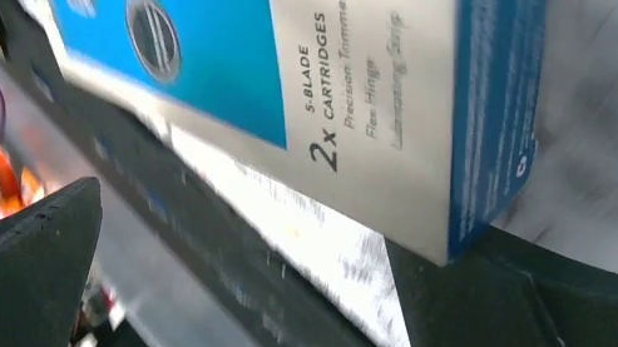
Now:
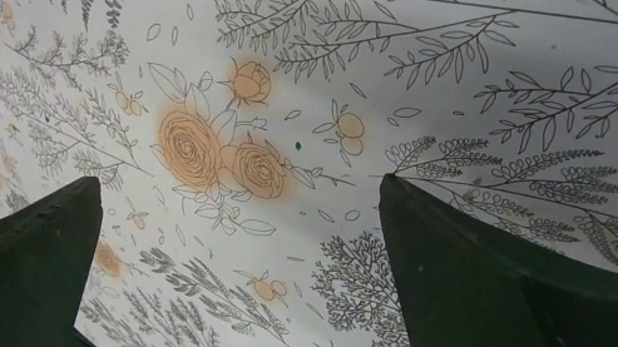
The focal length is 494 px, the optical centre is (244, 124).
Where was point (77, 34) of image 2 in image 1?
out of view
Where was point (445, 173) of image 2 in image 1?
out of view
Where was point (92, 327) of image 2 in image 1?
[210, 158]
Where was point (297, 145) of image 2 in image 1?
out of view
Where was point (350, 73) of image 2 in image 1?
out of view
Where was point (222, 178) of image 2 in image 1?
out of view
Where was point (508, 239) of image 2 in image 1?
on the gripper
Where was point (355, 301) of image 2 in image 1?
out of view
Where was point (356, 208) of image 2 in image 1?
out of view
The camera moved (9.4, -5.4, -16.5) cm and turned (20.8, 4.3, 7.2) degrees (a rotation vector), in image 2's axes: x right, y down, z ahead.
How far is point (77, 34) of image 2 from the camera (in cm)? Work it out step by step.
Match in image 1: out of view, so can't triangulate
Depth ≈ 25.9 cm
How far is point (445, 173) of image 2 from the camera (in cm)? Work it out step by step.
Match in image 1: out of view, so can't triangulate
Depth ≈ 16.0 cm
